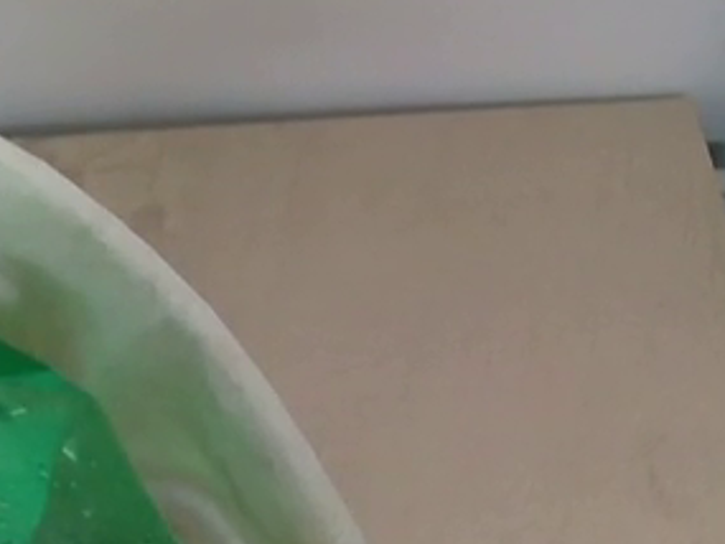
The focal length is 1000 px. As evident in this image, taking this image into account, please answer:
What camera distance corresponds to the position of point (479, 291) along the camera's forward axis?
0.469m

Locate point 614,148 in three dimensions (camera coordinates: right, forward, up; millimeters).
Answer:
(129, 512, 63)

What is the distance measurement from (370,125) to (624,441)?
0.198 meters

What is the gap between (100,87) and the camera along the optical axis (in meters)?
0.489

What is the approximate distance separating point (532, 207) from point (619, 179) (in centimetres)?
4.9

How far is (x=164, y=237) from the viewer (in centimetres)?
47.2

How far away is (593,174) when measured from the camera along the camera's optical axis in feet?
1.656

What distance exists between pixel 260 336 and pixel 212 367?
0.326 meters

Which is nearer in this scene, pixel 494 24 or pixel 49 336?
pixel 49 336

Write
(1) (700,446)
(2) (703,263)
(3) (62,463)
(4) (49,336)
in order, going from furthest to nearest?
(2) (703,263) → (1) (700,446) → (4) (49,336) → (3) (62,463)

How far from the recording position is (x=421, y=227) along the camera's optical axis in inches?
19.00

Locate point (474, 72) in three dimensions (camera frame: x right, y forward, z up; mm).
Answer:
(56, 505, 100)

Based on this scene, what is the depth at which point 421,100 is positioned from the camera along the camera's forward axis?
519 mm

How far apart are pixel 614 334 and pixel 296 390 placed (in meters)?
0.149

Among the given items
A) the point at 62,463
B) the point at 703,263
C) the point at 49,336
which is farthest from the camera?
the point at 703,263

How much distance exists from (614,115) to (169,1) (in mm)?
233

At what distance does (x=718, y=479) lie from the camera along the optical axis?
17.04 inches

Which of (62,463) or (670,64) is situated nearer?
(62,463)

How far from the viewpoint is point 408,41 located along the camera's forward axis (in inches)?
18.99

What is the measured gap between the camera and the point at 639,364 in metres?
0.456

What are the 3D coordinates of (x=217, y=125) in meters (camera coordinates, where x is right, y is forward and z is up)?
(-0.073, 0.508, 0.074)

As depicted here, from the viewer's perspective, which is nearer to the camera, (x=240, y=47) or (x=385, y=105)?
(x=240, y=47)

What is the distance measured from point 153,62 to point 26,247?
0.350 meters
